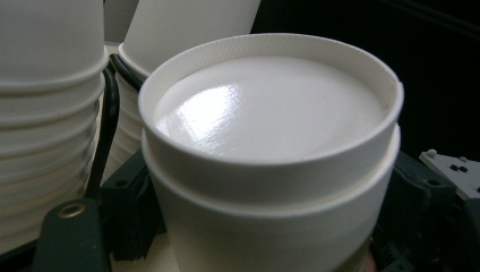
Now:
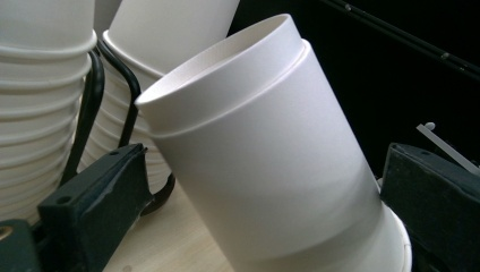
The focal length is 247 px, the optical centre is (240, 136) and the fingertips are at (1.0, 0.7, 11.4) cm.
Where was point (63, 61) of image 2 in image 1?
[73, 88]
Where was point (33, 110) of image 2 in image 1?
[46, 142]
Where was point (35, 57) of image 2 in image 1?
[42, 88]
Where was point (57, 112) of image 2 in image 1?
[71, 141]
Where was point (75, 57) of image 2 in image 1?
[86, 81]
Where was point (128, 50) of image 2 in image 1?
[143, 65]
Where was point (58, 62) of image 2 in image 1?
[67, 90]
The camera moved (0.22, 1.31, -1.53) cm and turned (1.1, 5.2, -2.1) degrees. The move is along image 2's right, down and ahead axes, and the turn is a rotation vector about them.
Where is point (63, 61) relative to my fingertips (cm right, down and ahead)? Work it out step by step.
In image 1: (73, 88)
Lens distortion: small
Corrected for the turn = (73, 88) rotated by (-1.1, -5.2, 2.1) degrees = (41, 83)
Shift in x = 41 − 63 = -22 px
Pixels from centre = 41 − 240 = -199 px
Depth = (focal length × move right − pixels from centre × move ahead) / shift = (247 × 0.22 − (-199) × (-1.53)) / (-22) = (54.34 − 304.47) / (-22) = -250.13 / (-22) = 11.4 cm
Right of the camera = (x − centre x) × depth / focal length = (63 − 240) × 11.4 / 247 = -8.2 cm
Down from the camera = (y − centre y) × depth / focal length = (61 − 136) × 11.4 / 247 = -3.5 cm
From the fingertips = (right, down, depth) − fingertips = (-8.2, -3.5, 11.4) − (1.0, 0.7, 11.4) = (-9.2, -4.2, 0.0) cm
Between the fingers? no
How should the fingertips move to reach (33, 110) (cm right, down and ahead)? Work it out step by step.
In image 1: (46, 142)
Lens distortion: small
Corrected for the turn = (46, 142) rotated by (-1.1, -5.2, 2.1) degrees = (7, 139)
Shift in y = 139 − 110 = 29 px
Pixels from centre = 139 − 136 = 3 px
Depth = (focal length × move down − pixels from centre × move ahead) / shift = (247 × 1.31 − 3 × (-1.53)) / 29 = (323.57 − (-4.59)) / 29 = 328.16 / 29 = 11.3 cm
Right of the camera = (x − centre x) × depth / focal length = (33 − 240) × 11.3 / 247 = -9.5 cm
Down from the camera = (y − centre y) × depth / focal length = (110 − 136) × 11.3 / 247 = -1.2 cm
From the fingertips = (right, down, depth) − fingertips = (-9.5, -1.2, 11.3) − (1.0, 0.7, 11.4) = (-10.5, -1.9, -0.1) cm
Between the fingers? no
